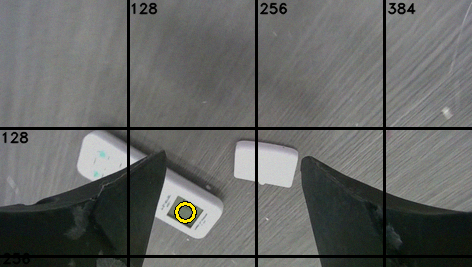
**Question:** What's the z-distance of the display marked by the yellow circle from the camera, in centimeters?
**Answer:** Looks like 21.2 cm.

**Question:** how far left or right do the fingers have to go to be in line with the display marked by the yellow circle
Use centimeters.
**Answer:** From here, 4.3 cm left.

